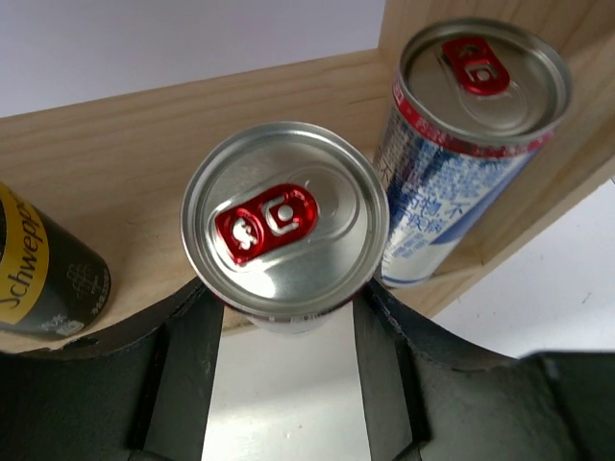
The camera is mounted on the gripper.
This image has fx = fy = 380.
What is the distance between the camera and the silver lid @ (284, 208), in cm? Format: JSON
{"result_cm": 9.6}
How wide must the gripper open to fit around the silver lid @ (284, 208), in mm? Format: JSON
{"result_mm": 53}
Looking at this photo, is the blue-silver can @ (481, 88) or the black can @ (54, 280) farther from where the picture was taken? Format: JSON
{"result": "black can"}
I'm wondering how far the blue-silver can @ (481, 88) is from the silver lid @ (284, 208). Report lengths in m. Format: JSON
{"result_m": 0.068}
